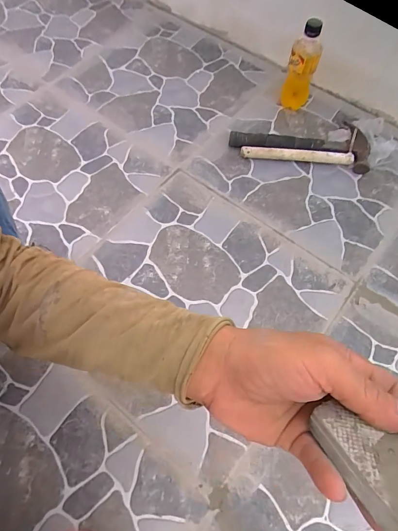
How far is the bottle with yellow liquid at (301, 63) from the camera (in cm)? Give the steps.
Opposite edges: (316, 17), (291, 109)
Actual span ~ 19.6 cm
Span in the image = sqrt((316 - 291)**2 + (109 - 17)**2) = 95 px
Focal length ~ 330 px
Distance = focal length * actual span / span in the image = 330 * 19.6 / 95 = 68.1 cm
